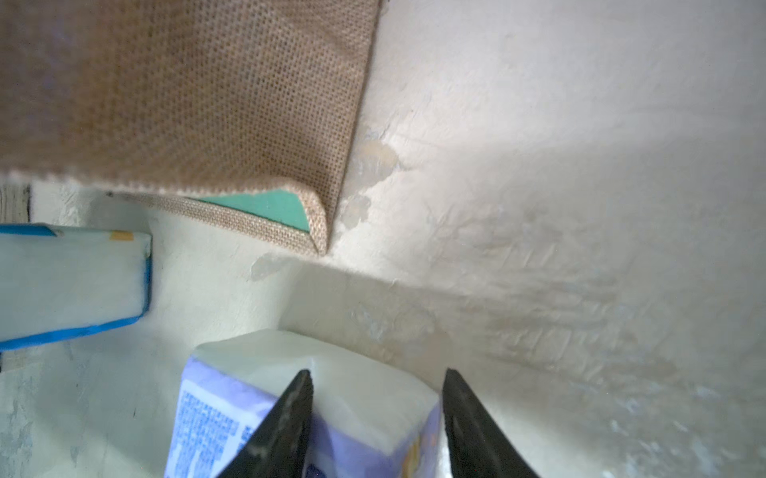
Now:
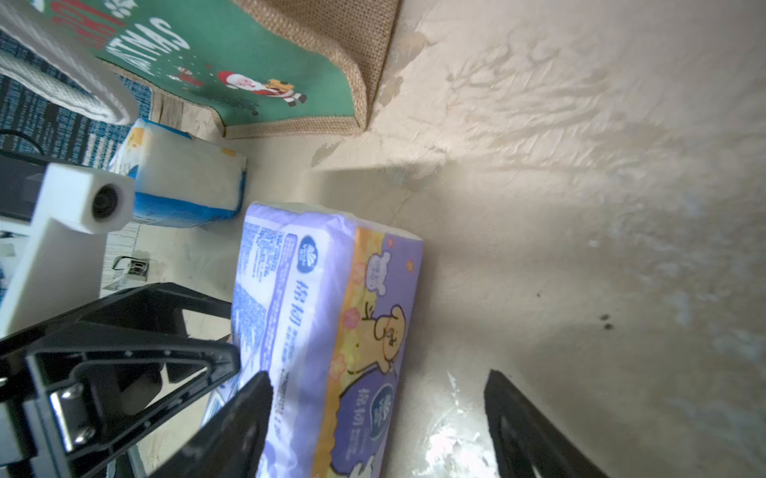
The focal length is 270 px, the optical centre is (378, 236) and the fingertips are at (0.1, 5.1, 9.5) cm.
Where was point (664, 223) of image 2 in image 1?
[679, 472]
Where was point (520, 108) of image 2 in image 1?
[520, 290]
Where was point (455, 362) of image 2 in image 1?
out of view
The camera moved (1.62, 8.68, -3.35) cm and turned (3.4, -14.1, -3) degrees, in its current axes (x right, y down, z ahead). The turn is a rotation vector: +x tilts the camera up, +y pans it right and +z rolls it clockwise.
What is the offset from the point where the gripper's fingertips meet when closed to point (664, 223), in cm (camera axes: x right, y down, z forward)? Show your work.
In image 1: (679, 472)
Lens distortion: small
Without the rotation = (679, 472) rotated by (-3.4, 14.1, 3) degrees = (906, 646)
Disparity in y = 646 - 223 = 423 px
Pixels from centre = 646 - 236 = 410 px
Depth = (focal length · move down - pixels from centre · move ahead) / disparity = (270 · 8.68 - 410 · (-3.35)) / 423 = (2343.6 - (-1373.5)) / 423 = 3717.1 / 423 = 8.8 cm
Right of the camera = (x - centre x) · depth / focal length = (664 - 378) · 8.8 / 270 = 9.3 cm
Down from the camera = (y - centre y) · depth / focal length = (223 - 236) · 8.8 / 270 = -0.4 cm
Offset = (right, down, depth) - fingertips = (9.3, -0.4, 8.8) - (0.1, 5.1, 9.5) = (9.2, -5.5, -0.7) cm
Would the fingertips close on that exact spot? no
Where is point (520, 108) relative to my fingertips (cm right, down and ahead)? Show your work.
In image 1: (520, 290)
Lens distortion: small
Without the rotation = (520, 290) rotated by (-3.4, 14.1, 3) degrees = (619, 330)
Disparity in y = 330 - 108 = 222 px
Pixels from centre = 330 - 236 = 94 px
Depth = (focal length · move down - pixels from centre · move ahead) / disparity = (270 · 8.68 - 94 · (-3.35)) / 222 = (2343.6 - (-314.9)) / 222 = 2658.5 / 222 = 12.0 cm
Right of the camera ≈ 6.3 cm
Down from the camera ≈ -5.4 cm
Offset = (right, down, depth) - fingertips = (6.3, -5.4, 12.0) - (0.1, 5.1, 9.5) = (6.2, -10.5, 2.5) cm
Would the fingertips close on that exact spot? no
